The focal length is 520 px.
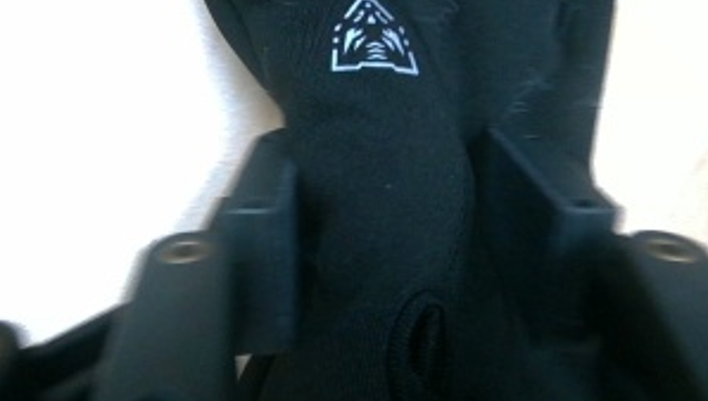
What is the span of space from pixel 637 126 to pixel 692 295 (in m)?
0.077

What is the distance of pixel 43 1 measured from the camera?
11.2cm

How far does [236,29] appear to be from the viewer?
0.100 m

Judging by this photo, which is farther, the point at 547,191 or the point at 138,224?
the point at 138,224

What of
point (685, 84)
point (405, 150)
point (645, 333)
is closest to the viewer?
point (645, 333)

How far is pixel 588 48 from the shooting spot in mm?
113

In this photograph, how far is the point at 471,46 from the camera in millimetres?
100

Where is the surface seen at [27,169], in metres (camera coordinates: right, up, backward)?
(-0.066, 0.006, -0.105)

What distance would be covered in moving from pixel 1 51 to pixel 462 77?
0.318ft

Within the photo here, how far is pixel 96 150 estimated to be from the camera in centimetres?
10.8

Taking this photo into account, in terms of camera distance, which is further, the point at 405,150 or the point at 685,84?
the point at 685,84

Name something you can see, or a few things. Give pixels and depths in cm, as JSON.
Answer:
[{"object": "white triangular emblem", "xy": [374, 36], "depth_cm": 9.1}]

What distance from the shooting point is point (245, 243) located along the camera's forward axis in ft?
0.250

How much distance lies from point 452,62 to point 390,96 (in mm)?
17

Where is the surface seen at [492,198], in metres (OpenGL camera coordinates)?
(0.026, 0.001, -0.096)

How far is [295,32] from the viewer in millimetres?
92

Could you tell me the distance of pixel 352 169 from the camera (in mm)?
88

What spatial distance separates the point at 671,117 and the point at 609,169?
0.087 ft
